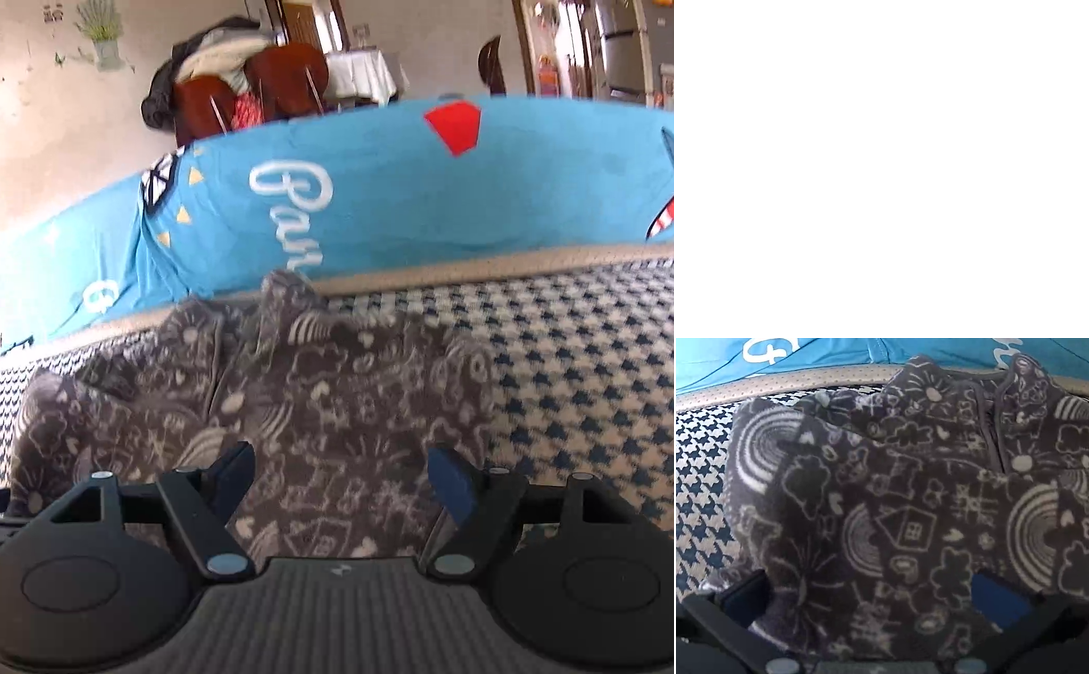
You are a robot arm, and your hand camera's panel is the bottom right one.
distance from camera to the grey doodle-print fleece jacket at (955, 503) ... 0.20 m
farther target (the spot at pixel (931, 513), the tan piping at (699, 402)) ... The tan piping at (699, 402)
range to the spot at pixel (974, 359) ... 0.33 m
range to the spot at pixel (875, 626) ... 0.16 m
